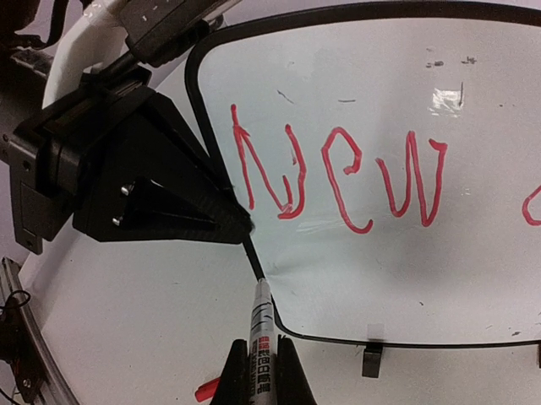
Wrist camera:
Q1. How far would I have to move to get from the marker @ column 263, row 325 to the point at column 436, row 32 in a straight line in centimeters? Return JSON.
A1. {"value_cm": 11.3}

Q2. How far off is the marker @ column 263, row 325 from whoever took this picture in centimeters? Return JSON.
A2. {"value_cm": 9.7}

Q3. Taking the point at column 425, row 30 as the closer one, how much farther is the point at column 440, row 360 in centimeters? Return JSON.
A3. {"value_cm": 11.0}

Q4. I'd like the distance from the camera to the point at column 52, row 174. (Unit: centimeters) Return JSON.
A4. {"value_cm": 8.2}

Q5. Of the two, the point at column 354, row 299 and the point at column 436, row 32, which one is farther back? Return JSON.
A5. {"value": "point at column 354, row 299"}

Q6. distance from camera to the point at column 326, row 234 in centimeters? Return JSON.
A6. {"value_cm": 13.5}

